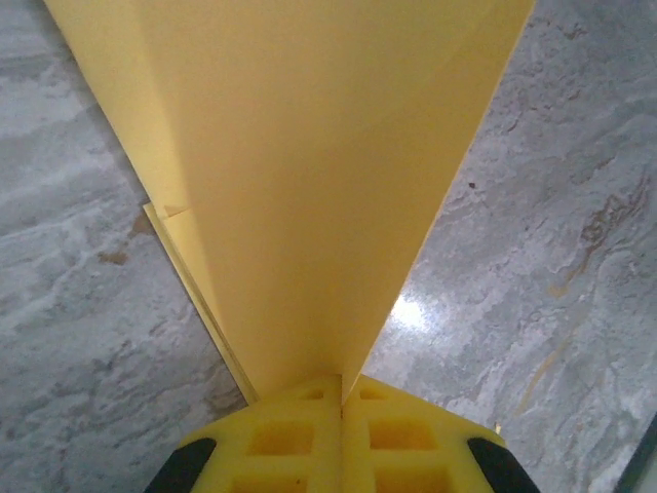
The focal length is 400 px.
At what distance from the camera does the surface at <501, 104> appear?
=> 12.2 centimetres
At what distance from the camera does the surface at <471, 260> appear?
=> 11.6 centimetres
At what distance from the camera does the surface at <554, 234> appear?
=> 13.4 centimetres
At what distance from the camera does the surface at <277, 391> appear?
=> 8.8 centimetres
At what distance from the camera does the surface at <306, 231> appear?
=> 9.2 centimetres
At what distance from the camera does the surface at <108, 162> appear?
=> 7.4 centimetres
